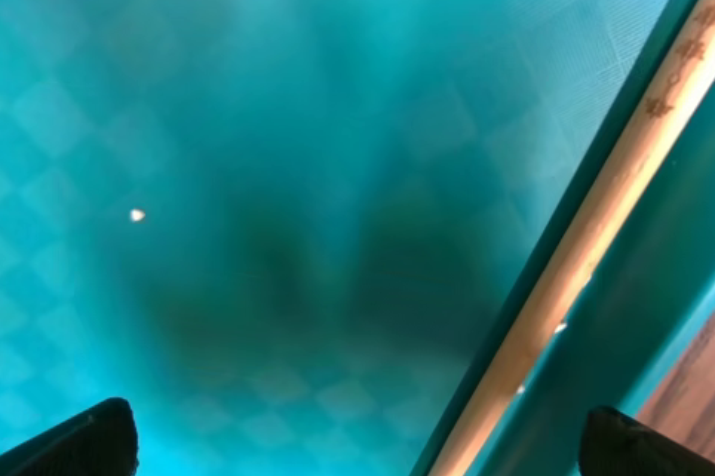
Prompt: What lateral offset do the fingertips have to make up to be aligned with the thin wooden chopstick seen at (597, 240)? In centimetres, please. Tell me briefly.
Response: My estimate is 4.5 centimeters to the right.

Prompt: Figure out if the end effector must move up or down in its own image frame to point at the thin wooden chopstick seen at (597, 240). Tell me briefly.
Response: Should be up.

Prompt: In gripper-forward terms, how far away is the thin wooden chopstick seen at (597, 240) from the tips? In centimetres, please. Tell me briefly.
Response: Still 1.2 centimeters.

